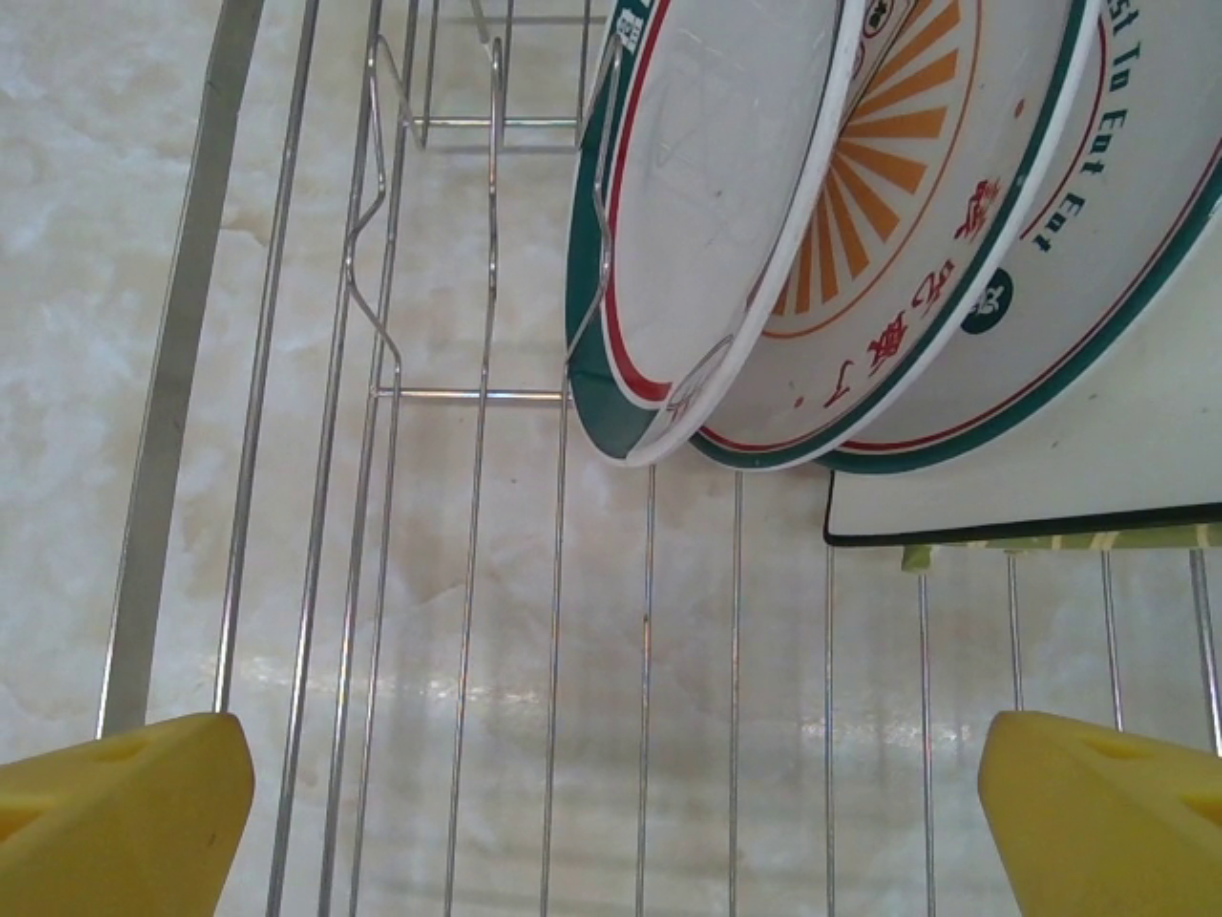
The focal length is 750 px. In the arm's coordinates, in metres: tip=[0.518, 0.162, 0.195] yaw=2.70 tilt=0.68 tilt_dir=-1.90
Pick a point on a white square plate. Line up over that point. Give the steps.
White square plate: pixel (1070, 469)
Where the gripper would land: (655, 677)
Offset right in the image ≈ 0.101 m
Offset up in the image ≈ 0.052 m
Image right, in the arm's axes = (cos(yaw), sin(yaw)) = (cos(2.70), sin(2.70)) = (-0.904, 0.427)
Image up, in the arm's axes = (-sin(yaw), cos(yaw)) = (-0.427, -0.904)
Move = offset right × image right + offset up × image up = 0.101 × (-0.904, 0.427) + 0.052 × (-0.427, -0.904) = (-0.114, -0.004) m
Goal = tip + move = (0.518, 0.162) + (-0.114, -0.004) = (0.404, 0.158) m
Distance to move = √((-0.114)² + (-0.004)²) = 0.114 m
Lined up already (within 0.02 m)? 0.114 ≥ 0.02, so no
